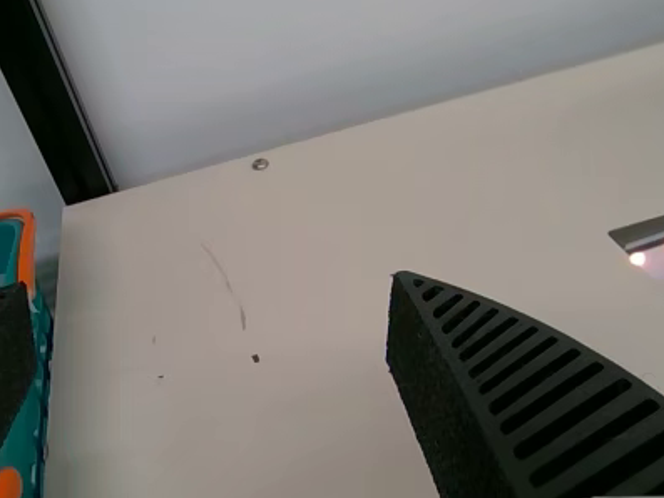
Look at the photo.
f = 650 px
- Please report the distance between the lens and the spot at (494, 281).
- 41.2 cm
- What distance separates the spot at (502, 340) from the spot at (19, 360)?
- 8.7 cm
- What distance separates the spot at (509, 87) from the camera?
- 57.9 cm
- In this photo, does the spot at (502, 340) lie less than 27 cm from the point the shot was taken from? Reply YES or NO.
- YES
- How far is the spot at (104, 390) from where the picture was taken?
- 37.7 cm
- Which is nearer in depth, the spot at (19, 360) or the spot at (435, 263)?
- The spot at (19, 360)
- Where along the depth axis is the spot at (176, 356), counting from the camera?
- 39.1 cm
